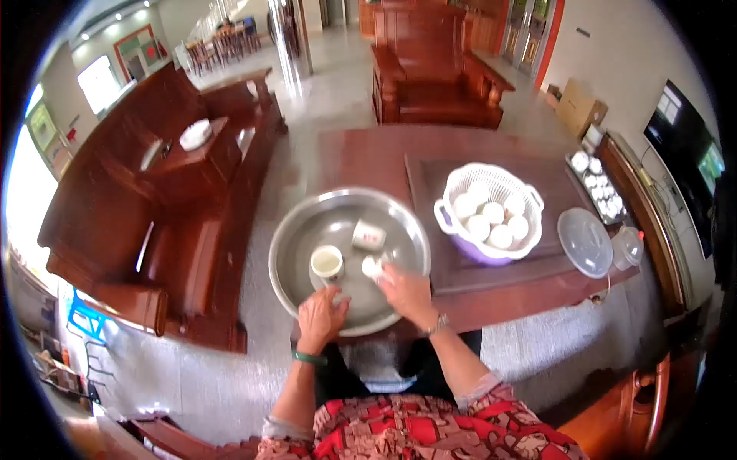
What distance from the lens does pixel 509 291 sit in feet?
1.73

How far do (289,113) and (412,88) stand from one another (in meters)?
1.31

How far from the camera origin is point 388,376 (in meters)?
0.86

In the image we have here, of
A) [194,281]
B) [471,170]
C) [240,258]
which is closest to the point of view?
[471,170]

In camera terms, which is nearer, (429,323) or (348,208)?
(429,323)

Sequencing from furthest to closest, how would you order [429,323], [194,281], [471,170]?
1. [194,281]
2. [471,170]
3. [429,323]

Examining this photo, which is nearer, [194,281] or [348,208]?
[348,208]

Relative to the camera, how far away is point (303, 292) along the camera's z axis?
20.47 inches

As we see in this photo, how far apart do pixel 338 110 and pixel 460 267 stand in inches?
76.93

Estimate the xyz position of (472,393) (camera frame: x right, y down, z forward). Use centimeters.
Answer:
(16.5, 26.3, 28.5)

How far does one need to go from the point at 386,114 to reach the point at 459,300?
112.8 centimetres

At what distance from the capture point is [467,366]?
1.040 feet

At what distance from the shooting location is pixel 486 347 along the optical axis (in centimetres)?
88.9

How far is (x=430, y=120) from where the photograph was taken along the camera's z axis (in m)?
1.31

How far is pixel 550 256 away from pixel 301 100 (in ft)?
8.09

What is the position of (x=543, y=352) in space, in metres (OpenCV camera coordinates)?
(0.862, 0.610, 0.815)

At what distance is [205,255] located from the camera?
79.5 cm

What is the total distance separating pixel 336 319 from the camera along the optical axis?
0.39 m

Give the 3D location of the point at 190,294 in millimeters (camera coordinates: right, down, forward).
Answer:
(-683, 249, 688)

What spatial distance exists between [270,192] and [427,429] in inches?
59.90

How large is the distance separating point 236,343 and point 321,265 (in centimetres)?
79.4

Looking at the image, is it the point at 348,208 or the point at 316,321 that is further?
the point at 348,208

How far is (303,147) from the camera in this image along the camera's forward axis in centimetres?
163.4
